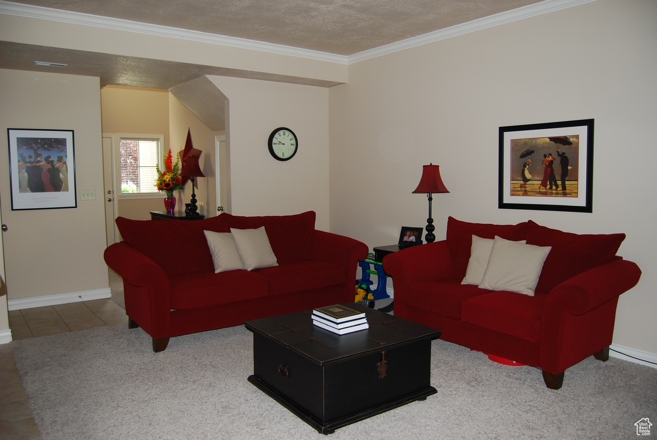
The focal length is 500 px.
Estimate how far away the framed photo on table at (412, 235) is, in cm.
514.8
